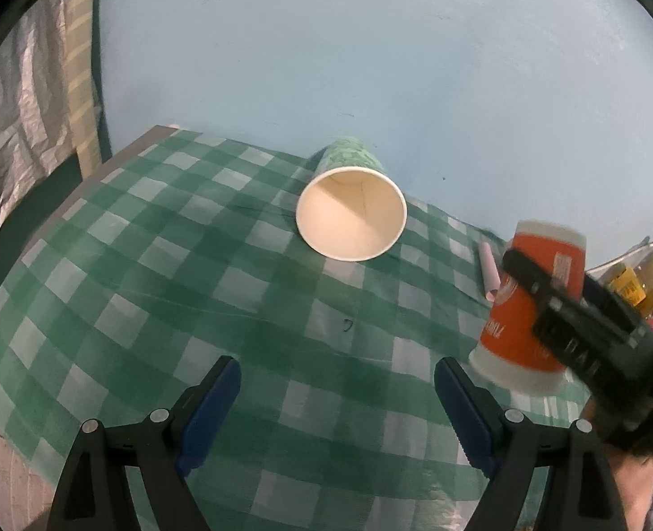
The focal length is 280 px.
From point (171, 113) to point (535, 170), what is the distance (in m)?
0.519

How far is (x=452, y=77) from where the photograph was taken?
0.236 m

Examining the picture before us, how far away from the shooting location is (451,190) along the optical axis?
34.7 cm

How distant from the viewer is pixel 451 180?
33.7cm

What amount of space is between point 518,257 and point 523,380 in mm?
78

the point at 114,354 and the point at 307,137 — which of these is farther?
the point at 307,137

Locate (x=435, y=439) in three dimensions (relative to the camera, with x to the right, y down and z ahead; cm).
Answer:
(7.9, 12.5, 15.9)

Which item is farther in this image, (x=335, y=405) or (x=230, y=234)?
(x=230, y=234)

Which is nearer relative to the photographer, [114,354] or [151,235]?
[114,354]

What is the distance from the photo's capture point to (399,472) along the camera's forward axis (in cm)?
13.8

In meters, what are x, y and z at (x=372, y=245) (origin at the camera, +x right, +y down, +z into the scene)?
(0.041, -0.018, 0.243)

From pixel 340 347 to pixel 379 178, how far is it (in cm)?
12.9

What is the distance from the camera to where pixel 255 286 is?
0.198m

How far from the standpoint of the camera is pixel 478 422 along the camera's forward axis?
0.209 ft

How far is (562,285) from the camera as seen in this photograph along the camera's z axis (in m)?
0.104

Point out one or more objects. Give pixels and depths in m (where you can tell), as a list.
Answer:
- cloth [159,294]: 0.168 m
- blue wall [383,70]: 0.249 m
- foil curtain [15,106]
- green paper cup [352,218]: 0.268 m

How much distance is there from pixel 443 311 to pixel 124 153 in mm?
401

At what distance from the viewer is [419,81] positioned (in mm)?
250
